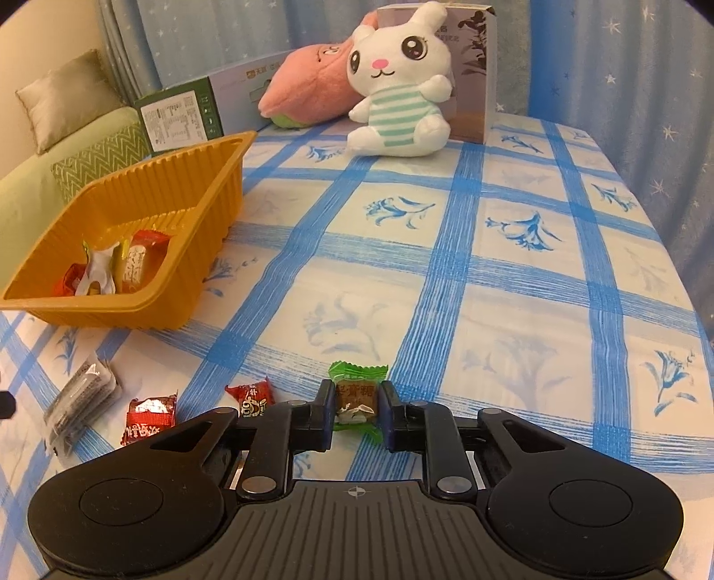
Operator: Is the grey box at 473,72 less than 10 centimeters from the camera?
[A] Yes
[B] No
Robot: B
